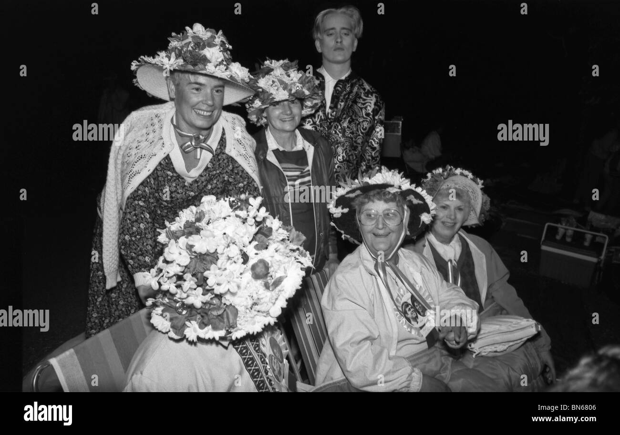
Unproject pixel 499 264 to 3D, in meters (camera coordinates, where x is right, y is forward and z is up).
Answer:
(1.13, 3.73, -0.28)

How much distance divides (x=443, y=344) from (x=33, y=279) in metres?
3.39

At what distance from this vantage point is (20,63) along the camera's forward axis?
3.41 metres

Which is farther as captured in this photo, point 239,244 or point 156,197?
point 156,197

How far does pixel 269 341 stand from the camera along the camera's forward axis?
2951mm

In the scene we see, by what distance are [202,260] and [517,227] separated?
13.3ft

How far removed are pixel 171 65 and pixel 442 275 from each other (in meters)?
1.86

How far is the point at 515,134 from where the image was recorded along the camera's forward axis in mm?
6434

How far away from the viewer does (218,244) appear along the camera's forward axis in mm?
2486

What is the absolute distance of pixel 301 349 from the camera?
331 cm

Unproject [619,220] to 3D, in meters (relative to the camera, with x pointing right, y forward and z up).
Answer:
(2.48, 5.01, -0.02)

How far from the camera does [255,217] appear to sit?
2701mm

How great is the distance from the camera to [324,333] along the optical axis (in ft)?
11.2

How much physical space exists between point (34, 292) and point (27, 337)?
2.31 ft

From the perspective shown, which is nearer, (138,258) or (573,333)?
(138,258)

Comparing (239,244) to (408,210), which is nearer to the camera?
(239,244)

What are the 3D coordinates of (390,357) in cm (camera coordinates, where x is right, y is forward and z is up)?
(37, 286, -64)

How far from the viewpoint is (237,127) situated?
134 inches

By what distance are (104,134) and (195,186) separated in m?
0.92

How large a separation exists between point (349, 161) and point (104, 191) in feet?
5.00

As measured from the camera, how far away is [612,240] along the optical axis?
486 cm

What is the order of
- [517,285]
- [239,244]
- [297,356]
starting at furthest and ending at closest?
[517,285] → [297,356] → [239,244]

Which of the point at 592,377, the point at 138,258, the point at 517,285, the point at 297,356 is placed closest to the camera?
the point at 592,377
